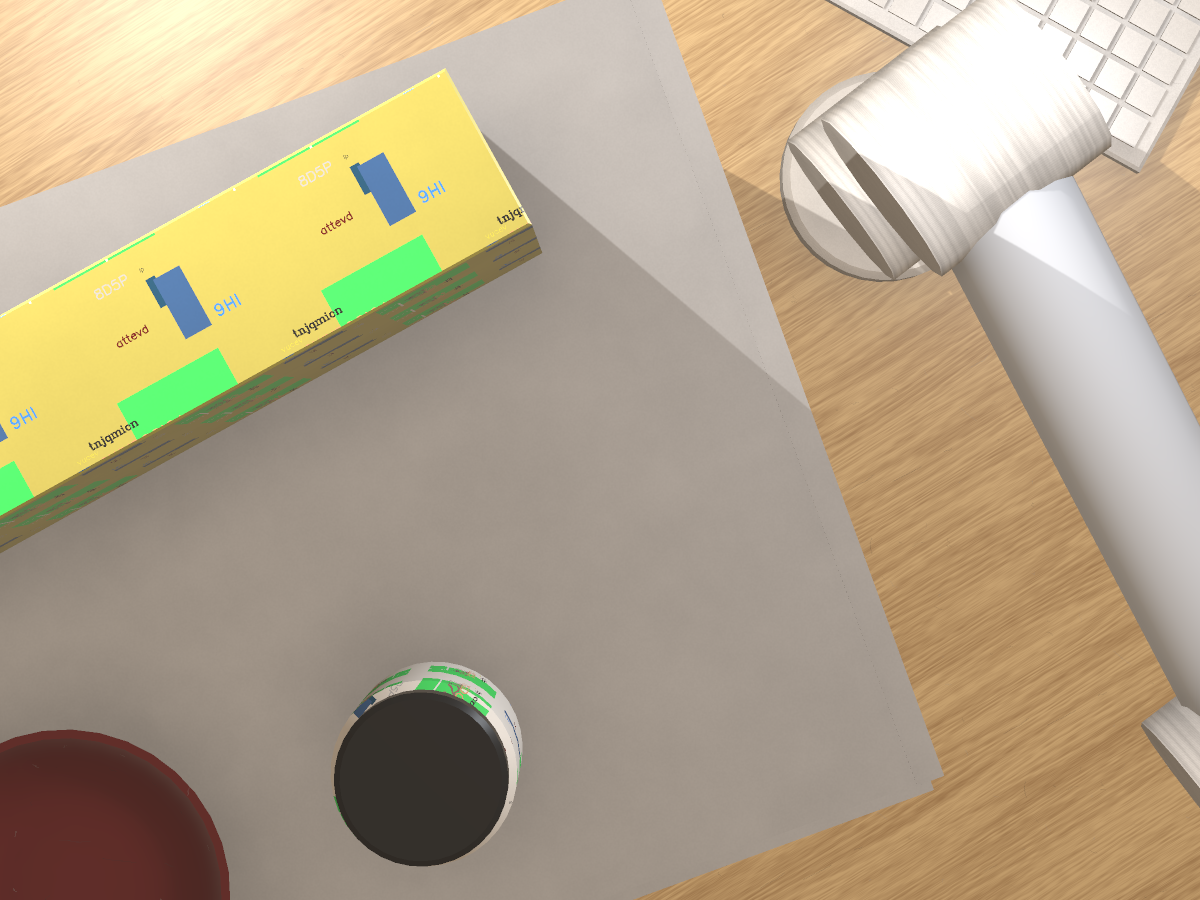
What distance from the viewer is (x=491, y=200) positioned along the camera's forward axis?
3.309 feet

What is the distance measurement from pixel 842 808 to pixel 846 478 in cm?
63.9

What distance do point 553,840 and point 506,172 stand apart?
23.5 centimetres

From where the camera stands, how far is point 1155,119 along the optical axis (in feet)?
5.961

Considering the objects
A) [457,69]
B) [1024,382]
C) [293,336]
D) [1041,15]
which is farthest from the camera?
[1041,15]

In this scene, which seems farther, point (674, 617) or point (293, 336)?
point (674, 617)

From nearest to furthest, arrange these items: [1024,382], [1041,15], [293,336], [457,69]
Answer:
1. [293,336]
2. [457,69]
3. [1024,382]
4. [1041,15]

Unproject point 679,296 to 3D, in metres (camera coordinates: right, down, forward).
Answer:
(0.028, -0.054, 1.203)

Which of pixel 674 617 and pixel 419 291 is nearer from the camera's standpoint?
pixel 419 291

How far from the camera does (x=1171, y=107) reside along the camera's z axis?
71.53 inches

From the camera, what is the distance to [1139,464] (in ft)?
4.821

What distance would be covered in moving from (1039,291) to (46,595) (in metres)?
0.462

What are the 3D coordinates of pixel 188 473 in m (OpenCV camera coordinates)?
(-0.145, 0.008, 1.204)

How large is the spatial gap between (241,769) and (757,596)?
0.628 feet

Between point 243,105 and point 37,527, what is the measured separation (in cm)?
69.4

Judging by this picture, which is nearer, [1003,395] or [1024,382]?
[1024,382]

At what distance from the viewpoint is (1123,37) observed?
181.3 cm

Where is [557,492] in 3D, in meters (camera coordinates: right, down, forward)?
(-0.015, 0.015, 1.204)

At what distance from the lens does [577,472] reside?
1204mm

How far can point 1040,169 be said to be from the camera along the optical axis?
1.422m

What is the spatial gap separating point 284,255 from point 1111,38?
89.7cm

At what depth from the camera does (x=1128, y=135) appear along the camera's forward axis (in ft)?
5.951

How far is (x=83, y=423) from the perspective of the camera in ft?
3.312
